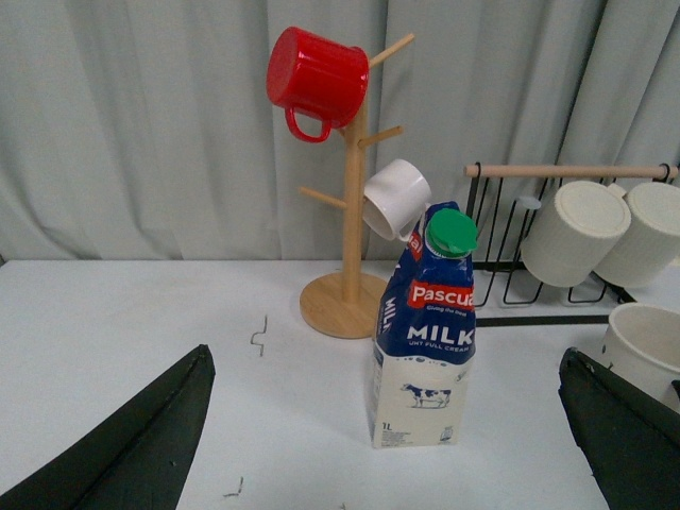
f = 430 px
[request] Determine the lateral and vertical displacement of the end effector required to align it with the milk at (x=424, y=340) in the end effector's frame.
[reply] 5.0 centimetres to the right; 12.6 centimetres down
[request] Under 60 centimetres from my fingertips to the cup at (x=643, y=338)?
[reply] yes
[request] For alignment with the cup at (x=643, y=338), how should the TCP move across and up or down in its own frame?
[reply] 29.2 centimetres to the right; 20.5 centimetres down
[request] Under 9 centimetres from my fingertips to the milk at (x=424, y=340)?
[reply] no
